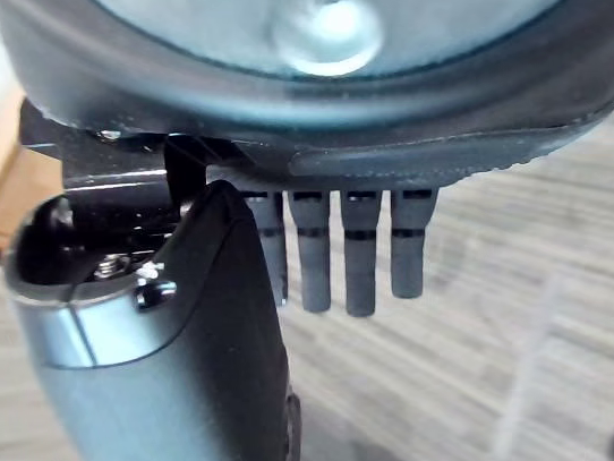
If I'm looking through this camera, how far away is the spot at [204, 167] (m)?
I'd say 0.068m.

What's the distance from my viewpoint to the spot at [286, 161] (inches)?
2.8in.

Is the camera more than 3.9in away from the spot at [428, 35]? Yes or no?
no

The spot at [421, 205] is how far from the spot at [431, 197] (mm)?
Looks like 4mm.

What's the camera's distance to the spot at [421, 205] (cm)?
That's 12.2cm.

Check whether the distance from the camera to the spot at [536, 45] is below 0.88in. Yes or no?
no

